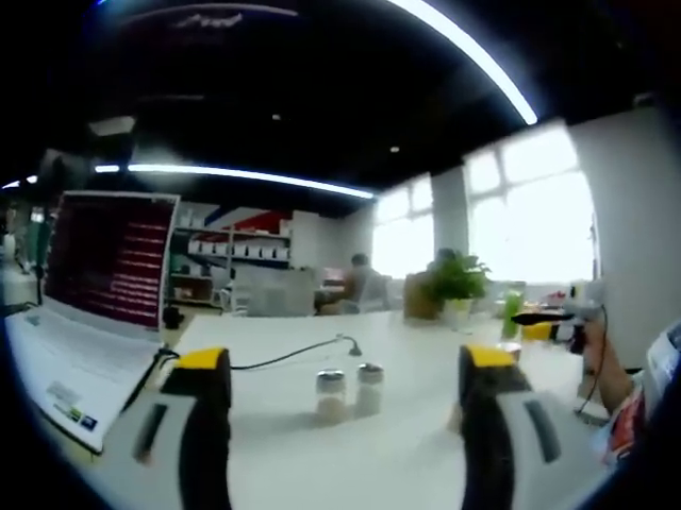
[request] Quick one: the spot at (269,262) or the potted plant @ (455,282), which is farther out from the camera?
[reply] The spot at (269,262), it's more distant.
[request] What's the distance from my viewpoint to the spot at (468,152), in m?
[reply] It's about 2.483 meters away.
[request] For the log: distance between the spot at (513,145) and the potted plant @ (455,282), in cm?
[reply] Just about 228.8 centimeters.
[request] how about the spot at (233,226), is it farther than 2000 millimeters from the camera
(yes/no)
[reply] yes
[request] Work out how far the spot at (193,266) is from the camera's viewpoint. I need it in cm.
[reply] Approximately 404.1 centimeters.
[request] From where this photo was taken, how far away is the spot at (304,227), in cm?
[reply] Maybe 528.8 centimeters.
